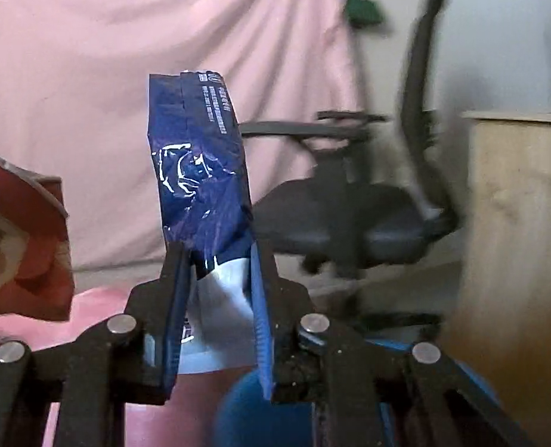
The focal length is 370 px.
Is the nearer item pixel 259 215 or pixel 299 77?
pixel 259 215

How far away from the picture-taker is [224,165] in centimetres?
12.6

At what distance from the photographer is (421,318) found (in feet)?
3.301

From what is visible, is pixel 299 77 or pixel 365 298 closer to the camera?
pixel 299 77

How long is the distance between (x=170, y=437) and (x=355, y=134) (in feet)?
1.511

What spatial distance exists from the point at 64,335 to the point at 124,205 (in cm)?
81.8

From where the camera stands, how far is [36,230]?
5.14 inches

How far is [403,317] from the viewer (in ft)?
3.195

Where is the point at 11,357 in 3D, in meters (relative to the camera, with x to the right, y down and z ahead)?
(-0.053, 0.031, 0.059)

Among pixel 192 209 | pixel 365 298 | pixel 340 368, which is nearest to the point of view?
pixel 340 368

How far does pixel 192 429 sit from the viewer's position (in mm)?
261

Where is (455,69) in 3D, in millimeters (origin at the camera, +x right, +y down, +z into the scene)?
(779, -595, 1297)

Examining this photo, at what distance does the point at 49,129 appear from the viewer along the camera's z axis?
3.176 ft

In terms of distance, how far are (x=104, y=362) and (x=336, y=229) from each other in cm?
53.9

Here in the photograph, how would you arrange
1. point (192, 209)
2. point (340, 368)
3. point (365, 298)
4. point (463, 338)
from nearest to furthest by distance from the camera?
point (340, 368), point (192, 209), point (463, 338), point (365, 298)

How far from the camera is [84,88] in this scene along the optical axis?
970mm

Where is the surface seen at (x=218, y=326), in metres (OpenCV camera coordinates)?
(-0.017, 0.032, 0.110)

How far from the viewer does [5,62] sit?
2.831 ft

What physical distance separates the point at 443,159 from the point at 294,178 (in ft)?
2.183

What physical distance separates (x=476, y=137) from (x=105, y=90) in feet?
3.356

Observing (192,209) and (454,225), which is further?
(454,225)

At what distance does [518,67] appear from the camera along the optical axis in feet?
4.555

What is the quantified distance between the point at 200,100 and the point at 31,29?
3.880 feet
